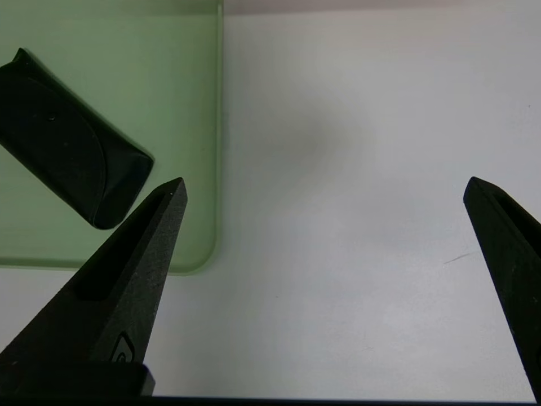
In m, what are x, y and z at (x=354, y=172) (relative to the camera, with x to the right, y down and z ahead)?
(0.071, -0.025, 0.303)

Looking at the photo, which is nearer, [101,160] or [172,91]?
[101,160]

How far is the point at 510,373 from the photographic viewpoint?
284 mm

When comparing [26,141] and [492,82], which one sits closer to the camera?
[492,82]

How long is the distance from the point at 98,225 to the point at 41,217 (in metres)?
0.080

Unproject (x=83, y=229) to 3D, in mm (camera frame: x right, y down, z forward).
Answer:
(-170, 25, 345)

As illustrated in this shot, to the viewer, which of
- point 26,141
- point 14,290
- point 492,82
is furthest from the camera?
point 14,290

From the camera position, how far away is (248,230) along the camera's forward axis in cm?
31.9

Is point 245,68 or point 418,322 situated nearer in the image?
point 418,322

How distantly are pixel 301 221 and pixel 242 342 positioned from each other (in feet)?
0.389

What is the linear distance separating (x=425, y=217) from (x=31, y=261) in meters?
0.359

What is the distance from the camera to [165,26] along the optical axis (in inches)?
12.91

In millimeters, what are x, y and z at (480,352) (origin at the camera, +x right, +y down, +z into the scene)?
(173, 123, 288)

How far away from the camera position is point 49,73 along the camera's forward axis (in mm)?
347

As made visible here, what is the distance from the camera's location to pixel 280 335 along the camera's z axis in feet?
1.036

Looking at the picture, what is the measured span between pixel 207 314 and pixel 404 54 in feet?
0.913

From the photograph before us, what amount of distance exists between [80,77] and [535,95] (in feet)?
1.280

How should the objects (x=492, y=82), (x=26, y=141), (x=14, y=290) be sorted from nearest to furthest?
(x=492, y=82)
(x=26, y=141)
(x=14, y=290)

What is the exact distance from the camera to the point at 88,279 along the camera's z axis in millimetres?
80

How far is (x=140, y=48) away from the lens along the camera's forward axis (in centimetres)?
33.2

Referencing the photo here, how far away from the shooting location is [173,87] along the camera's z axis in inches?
12.90

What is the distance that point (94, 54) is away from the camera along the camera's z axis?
0.340 metres

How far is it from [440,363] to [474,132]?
19.2 cm
